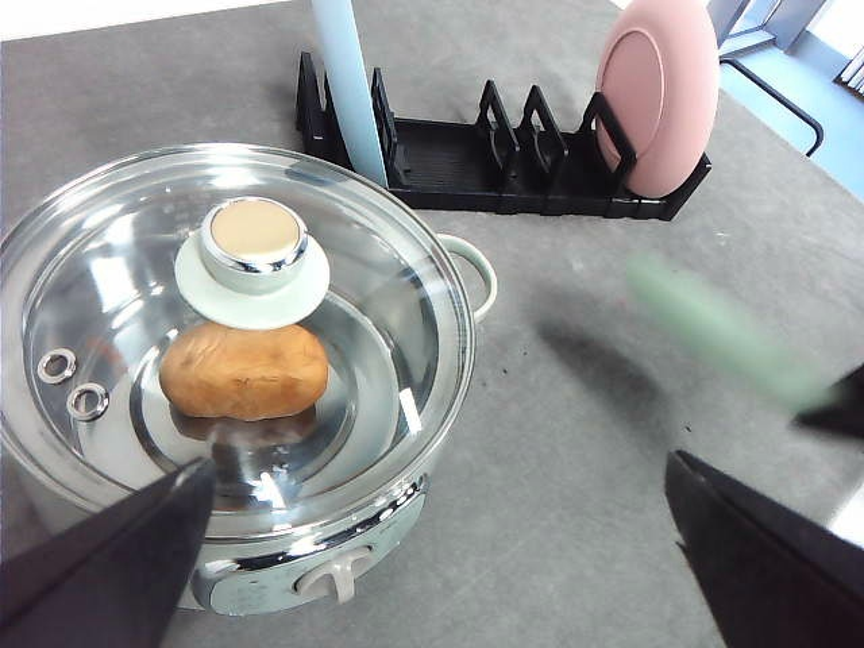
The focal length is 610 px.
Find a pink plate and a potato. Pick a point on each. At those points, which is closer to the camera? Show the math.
Pink plate: at (658, 74), depth ≈ 55.7 cm
Potato: at (220, 370), depth ≈ 34.4 cm
Compare the depths: 34.4 < 55.7
Answer: potato
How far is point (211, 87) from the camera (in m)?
0.626
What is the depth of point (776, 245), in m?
0.720
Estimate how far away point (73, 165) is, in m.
0.523
